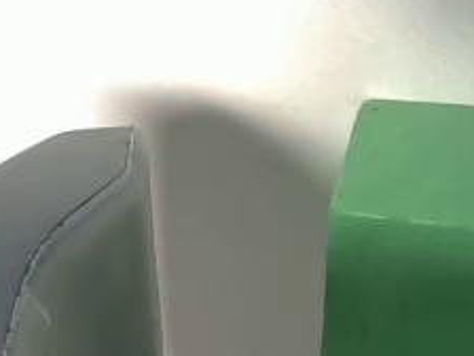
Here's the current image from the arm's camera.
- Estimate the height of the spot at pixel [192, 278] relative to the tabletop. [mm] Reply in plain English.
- Its height is 0 millimetres.
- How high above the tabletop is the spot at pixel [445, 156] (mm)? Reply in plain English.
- Its height is 19 millimetres.
